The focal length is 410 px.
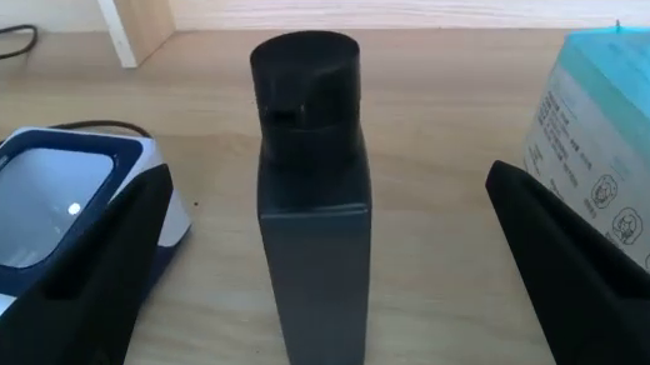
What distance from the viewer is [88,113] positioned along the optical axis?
0.337 metres

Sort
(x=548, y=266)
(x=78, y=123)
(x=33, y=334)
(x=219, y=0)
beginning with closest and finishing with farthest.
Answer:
1. (x=33, y=334)
2. (x=548, y=266)
3. (x=78, y=123)
4. (x=219, y=0)

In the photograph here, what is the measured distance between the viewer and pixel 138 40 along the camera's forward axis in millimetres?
391

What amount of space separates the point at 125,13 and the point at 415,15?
275 millimetres

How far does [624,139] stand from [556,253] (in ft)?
0.301

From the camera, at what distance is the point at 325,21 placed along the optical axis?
41.6 centimetres

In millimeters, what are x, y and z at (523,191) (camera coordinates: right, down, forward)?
(51, 3, 109)

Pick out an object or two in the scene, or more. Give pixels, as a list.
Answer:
- dark bottle [314, 256]

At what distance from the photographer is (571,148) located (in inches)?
7.42

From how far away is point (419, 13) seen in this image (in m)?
0.398

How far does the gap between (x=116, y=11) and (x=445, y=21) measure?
0.307m

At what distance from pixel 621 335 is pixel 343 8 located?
38.6 cm

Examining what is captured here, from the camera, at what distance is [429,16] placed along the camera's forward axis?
1.309 ft

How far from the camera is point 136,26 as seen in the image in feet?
1.288

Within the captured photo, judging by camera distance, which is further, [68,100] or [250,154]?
[68,100]

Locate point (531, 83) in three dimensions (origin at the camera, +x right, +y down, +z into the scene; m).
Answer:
(0.150, -0.072, 0.310)

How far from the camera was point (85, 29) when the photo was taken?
457 millimetres

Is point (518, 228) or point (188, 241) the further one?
point (188, 241)
